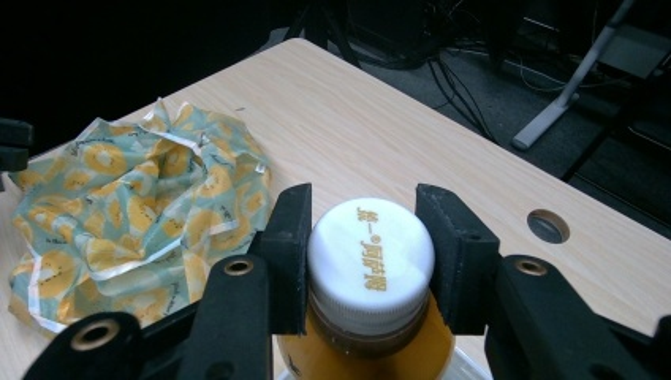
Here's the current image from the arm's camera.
The distance of point 322,32 from the white cap at 372,262 is about 164.1cm.
From point 432,331 to point 345,243 it is 3.4cm.
Of the pair point 543,83 and point 379,255, the one farther out is point 543,83.
The camera depth at the white cap at 372,262 is 8.1cm.
For point 174,171 versus point 431,43, the deeper object is point 431,43.
The estimated depth of point 322,32 from the camera is 155.1cm.
The picture puts point 345,243 at a depth of 8.5cm.
The distance between the camera and point 432,331 comes out to 9.0cm.
